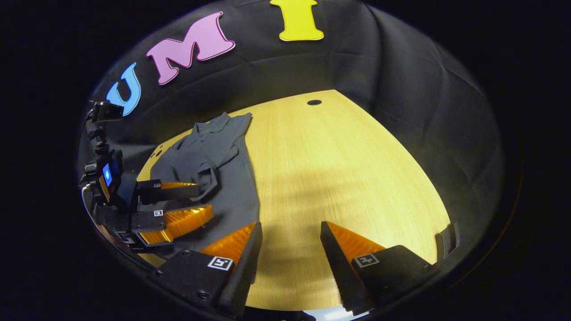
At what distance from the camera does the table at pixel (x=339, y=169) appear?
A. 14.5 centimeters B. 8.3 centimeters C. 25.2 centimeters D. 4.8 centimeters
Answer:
C.
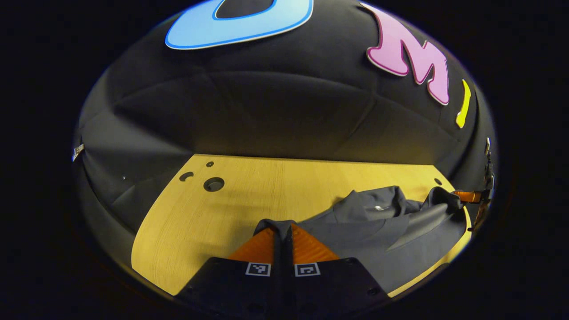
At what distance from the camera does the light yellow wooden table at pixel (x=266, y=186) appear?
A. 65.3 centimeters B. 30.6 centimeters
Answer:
B.
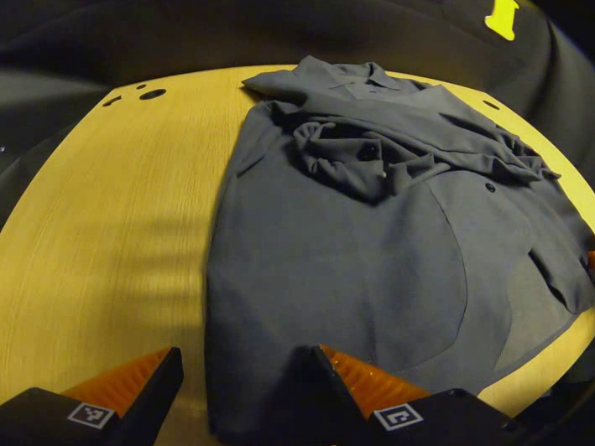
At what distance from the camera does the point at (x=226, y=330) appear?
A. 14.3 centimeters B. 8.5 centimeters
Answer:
A.
